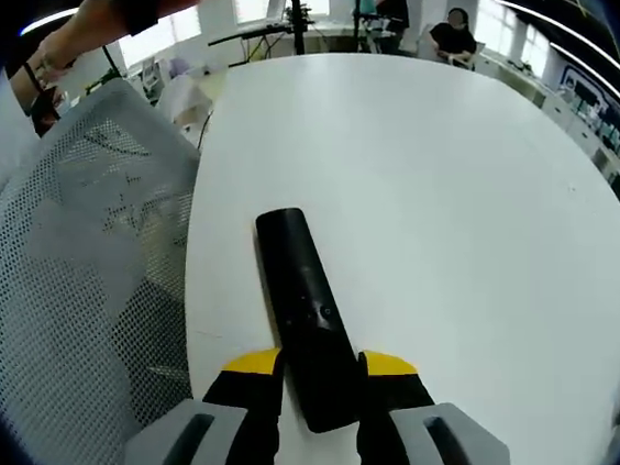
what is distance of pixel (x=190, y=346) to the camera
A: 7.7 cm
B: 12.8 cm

B

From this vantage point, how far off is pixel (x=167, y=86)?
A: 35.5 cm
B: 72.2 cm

B

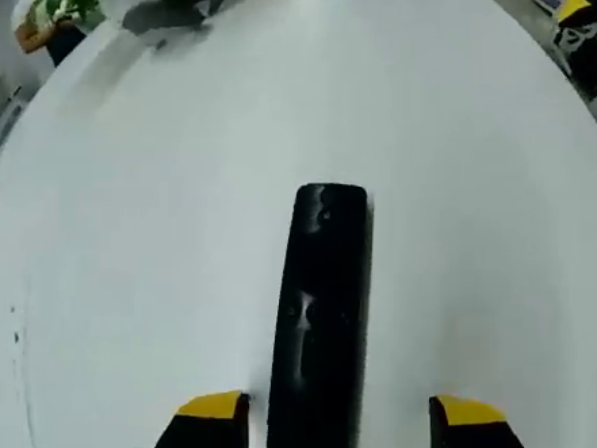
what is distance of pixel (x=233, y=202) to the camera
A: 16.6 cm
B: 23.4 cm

A

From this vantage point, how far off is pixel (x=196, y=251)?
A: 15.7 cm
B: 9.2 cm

A

